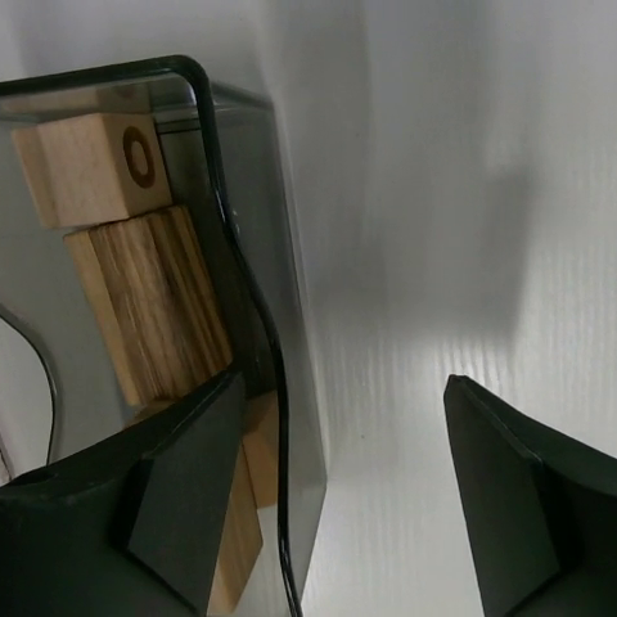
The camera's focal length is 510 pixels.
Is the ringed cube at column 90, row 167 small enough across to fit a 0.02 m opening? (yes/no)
no
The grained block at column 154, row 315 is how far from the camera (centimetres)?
About 15.4 cm from the camera.
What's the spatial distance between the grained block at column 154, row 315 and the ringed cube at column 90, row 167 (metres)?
About 0.046 m apart.
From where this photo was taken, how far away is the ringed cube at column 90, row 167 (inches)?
5.6 in from the camera.
